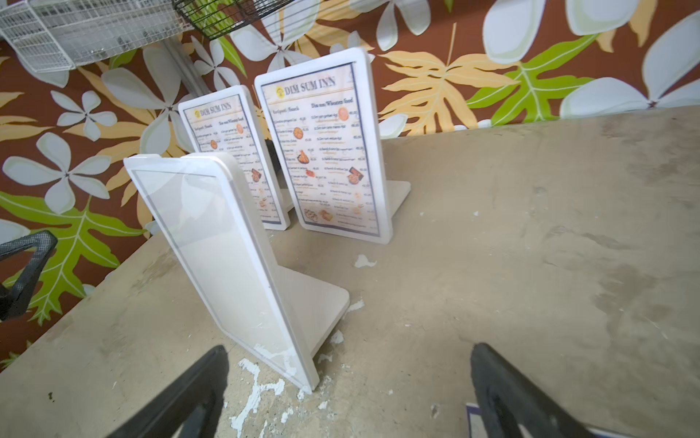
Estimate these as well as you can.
the menu seen at (312, 102) overall length (centimetres): 19.6
range to the white rack seen at (62, 34) (centimetres): 38.8
